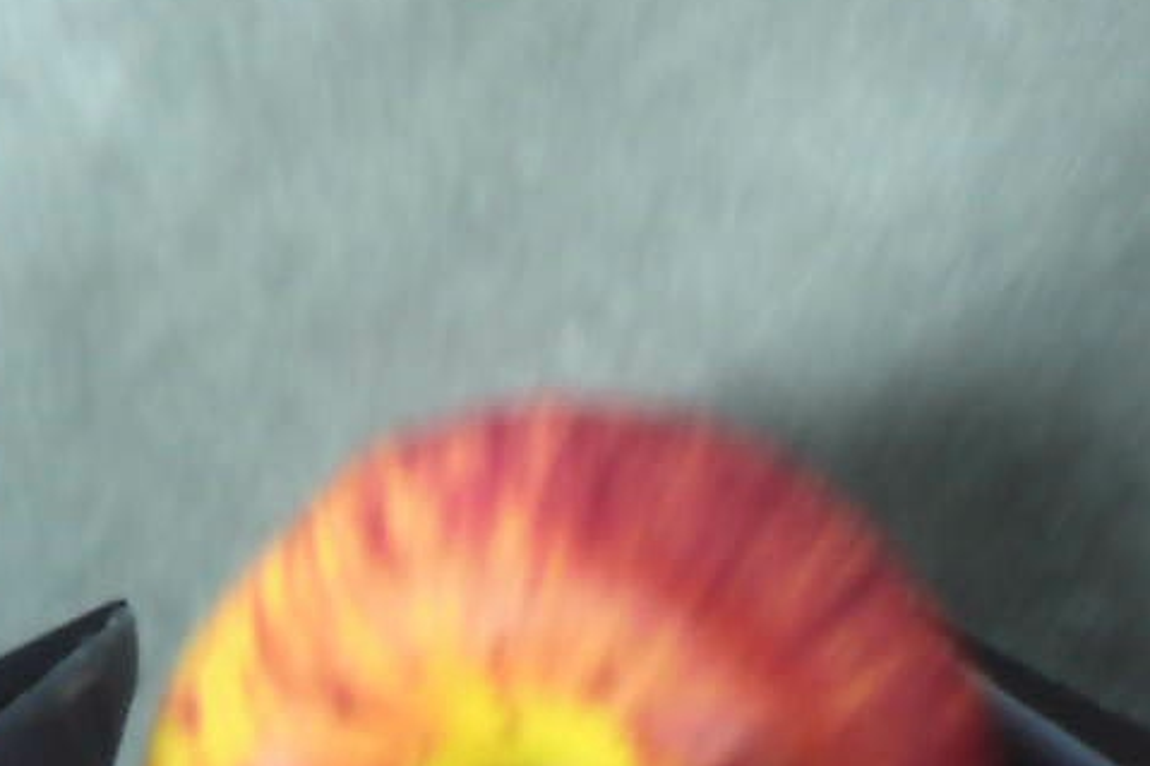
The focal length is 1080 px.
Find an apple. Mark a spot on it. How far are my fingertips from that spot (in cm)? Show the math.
Where the fingertips would meet: pixel (522, 630), depth ≈ 13.4 cm
Apple: pixel (577, 668), depth ≈ 7.3 cm
Ahead = object depth - fingertip depth = 7.3 - 13.4 = -6.1 cm
Right of the fingertips ≈ 0.4 cm
Down from the fingertips ≈ -0.9 cm
Distance = √(ahead² + right² + down²) = √((-6.1)² + 0.4² + (-0.9)²) = 6.2 cm
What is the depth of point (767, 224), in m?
0.15
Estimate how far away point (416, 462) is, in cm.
8.1
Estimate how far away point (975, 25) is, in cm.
15.2
